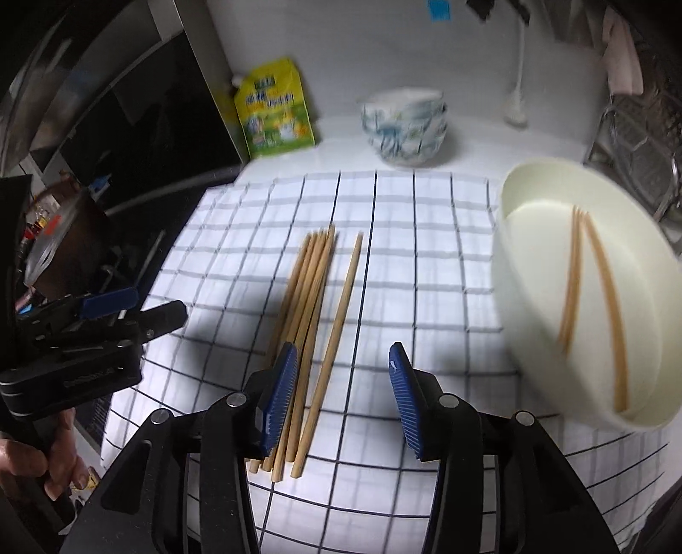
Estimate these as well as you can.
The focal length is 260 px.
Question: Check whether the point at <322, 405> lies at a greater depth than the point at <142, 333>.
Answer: Yes.

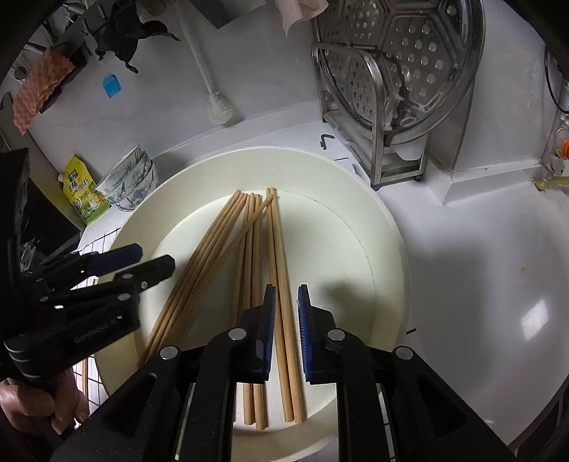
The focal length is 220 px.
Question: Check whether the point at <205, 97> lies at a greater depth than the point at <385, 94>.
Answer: Yes.

